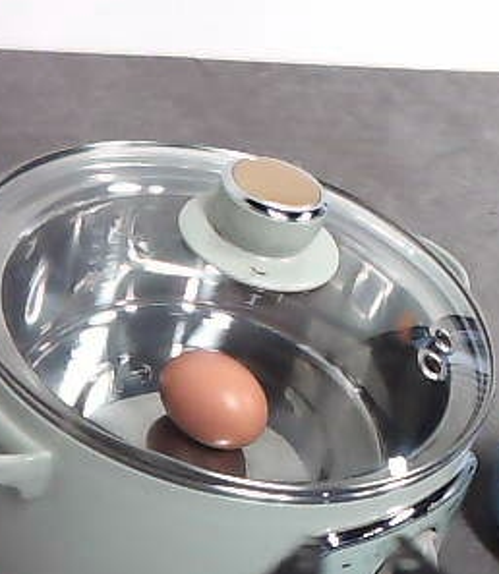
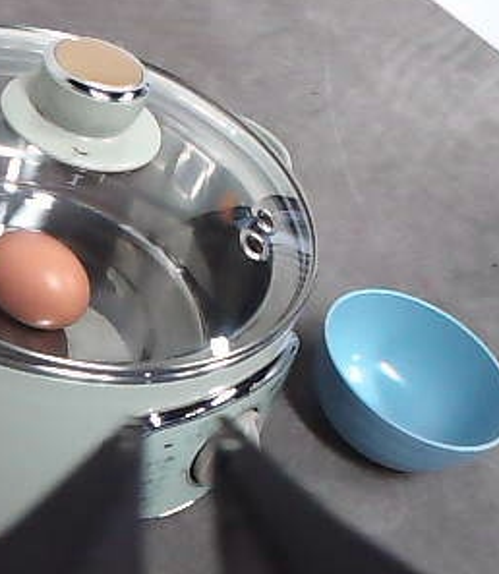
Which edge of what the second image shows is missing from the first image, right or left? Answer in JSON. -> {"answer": "right"}
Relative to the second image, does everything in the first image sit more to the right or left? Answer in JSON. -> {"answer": "right"}
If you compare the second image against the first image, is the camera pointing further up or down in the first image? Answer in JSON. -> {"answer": "up"}
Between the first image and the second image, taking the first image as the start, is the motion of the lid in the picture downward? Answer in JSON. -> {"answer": "no"}
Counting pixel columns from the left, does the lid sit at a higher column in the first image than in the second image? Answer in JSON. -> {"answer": "yes"}
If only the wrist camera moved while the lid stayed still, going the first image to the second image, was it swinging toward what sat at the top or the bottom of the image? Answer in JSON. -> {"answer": "the bottom"}
